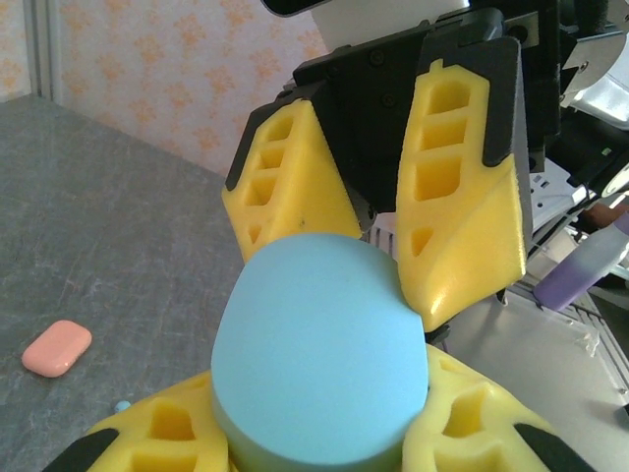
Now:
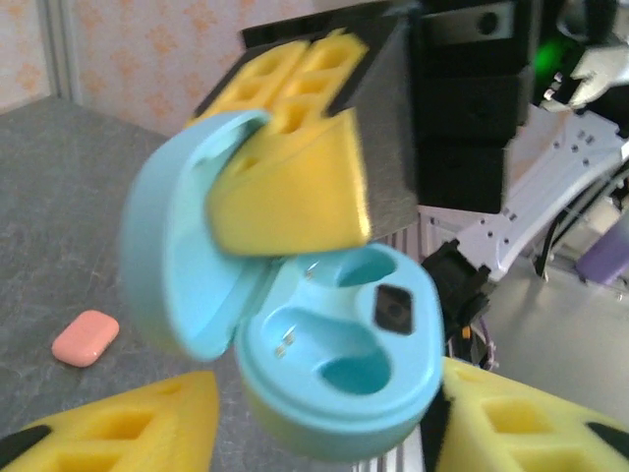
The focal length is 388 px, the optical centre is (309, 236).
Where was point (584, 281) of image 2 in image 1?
[540, 307]
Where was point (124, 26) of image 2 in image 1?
[112, 31]
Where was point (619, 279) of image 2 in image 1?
[571, 306]
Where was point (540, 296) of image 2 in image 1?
[498, 320]
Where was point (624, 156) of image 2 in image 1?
[576, 201]
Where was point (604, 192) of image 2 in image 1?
[562, 224]
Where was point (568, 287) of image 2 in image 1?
[525, 312]
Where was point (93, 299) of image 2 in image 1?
[67, 308]
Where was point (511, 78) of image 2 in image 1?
moved
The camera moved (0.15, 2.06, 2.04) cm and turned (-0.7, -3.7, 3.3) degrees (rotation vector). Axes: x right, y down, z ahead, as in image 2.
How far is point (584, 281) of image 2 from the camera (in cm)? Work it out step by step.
Match in image 1: (540, 307)
Lens distortion: small
Corrected for the turn = (540, 307) rotated by (0.7, 3.7, -3.3) degrees = (579, 290)
Shift in y = 290 − 281 = 9 px, too small to triangulate
Depth by eye ≈ 77.2 cm
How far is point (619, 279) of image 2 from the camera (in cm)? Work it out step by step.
Match in image 1: (571, 306)
Lens distortion: small
Corrected for the turn = (571, 306) rotated by (0.7, 3.7, -3.3) degrees = (612, 288)
Shift in y = 288 − 279 = 9 px, too small to triangulate
Depth by eye ≈ 81.4 cm
